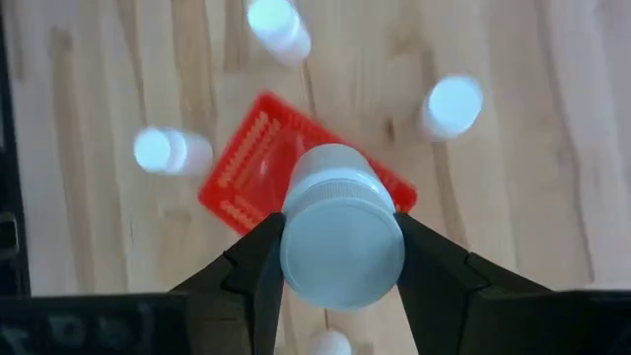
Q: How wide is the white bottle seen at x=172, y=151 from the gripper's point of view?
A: 4.1cm
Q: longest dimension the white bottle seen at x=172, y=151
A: 7.4cm
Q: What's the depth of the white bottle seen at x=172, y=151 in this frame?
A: 27.3cm
